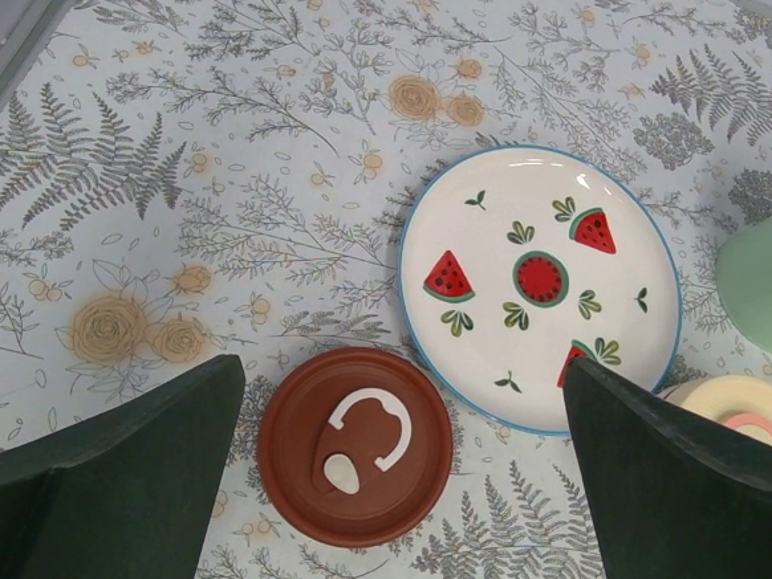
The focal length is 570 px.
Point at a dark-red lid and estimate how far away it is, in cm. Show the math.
Location: (356, 445)
Edge pixels: (355, 347), (355, 547)
Size in pixels = 547 - 347 = 200 px
Actual size ~ 11.2 cm
Distance from the camera = focal length * actual size / size in pixels = 570 * 11.2 / 200 = 31.9 cm
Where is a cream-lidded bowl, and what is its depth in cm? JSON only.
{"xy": [750, 410], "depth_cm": 33.9}
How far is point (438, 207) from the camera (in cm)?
39.1
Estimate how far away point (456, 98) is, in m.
0.44
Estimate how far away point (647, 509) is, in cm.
9.8
